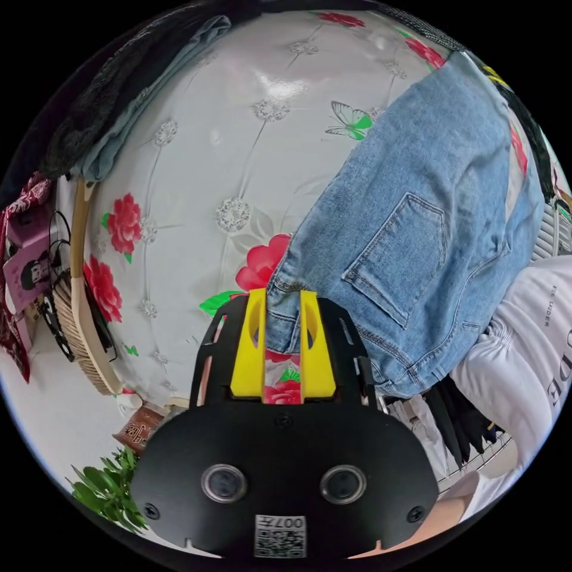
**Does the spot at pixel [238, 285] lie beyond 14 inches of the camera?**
No

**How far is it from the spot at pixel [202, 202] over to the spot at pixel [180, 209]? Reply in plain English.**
Straight-line distance, the spot at pixel [202, 202] to the spot at pixel [180, 209]: 1.2 inches.

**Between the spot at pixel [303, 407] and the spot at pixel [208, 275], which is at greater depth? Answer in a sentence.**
Of the pair the spot at pixel [303, 407] and the spot at pixel [208, 275], the one farther out is the spot at pixel [208, 275].

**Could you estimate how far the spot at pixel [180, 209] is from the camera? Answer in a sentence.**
The estimated depth of the spot at pixel [180, 209] from the camera is 6.3 inches.

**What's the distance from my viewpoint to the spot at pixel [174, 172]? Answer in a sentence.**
From where the picture was taken, the spot at pixel [174, 172] is about 5.5 inches away.

